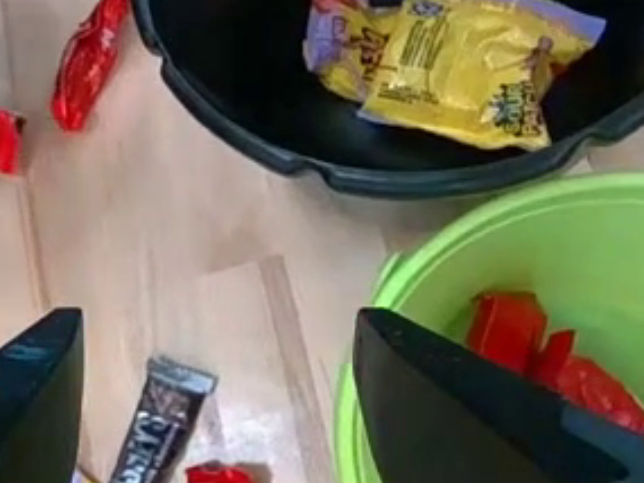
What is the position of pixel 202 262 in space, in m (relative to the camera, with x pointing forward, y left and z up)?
(0.343, 0.057, -0.010)

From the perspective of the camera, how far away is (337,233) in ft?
1.111

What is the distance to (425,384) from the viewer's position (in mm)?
88

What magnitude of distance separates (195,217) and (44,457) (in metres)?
0.275

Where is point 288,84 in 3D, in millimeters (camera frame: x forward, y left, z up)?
(334, 16, 71)

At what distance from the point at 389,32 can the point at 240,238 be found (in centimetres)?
11.2

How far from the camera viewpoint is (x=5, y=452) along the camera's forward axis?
2.48 inches

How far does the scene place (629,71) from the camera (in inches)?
10.82

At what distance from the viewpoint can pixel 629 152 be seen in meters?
0.329

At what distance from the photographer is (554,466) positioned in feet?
0.226

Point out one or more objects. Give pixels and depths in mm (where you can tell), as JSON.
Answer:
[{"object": "black bucket", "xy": [195, 48]}, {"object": "loose bar", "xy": [86, 55], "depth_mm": 351}]

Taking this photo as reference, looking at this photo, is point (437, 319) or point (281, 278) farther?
point (281, 278)

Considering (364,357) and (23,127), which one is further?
(23,127)

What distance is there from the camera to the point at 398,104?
0.317 metres

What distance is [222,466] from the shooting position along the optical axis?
321 mm

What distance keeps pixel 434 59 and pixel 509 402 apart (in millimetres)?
250
